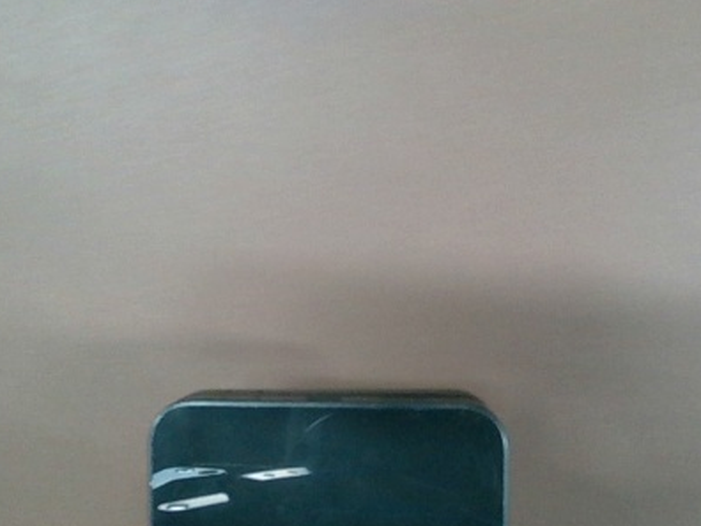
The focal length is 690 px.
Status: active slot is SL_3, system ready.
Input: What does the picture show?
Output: A dark, glossy object with rounded corners, resembling a phone, sits at the bottom of the view on a plain greyish-brown surface.
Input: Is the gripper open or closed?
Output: Can't tell; no gripper fingers are clearly visible.
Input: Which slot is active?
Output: The active slot is SL_3.
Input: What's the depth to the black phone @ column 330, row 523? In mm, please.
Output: 134
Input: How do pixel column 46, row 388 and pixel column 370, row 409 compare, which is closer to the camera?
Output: pixel column 370, row 409
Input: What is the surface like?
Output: It is a plain, greyish-brown surface with soft shadows.
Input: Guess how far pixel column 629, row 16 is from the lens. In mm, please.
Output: 194
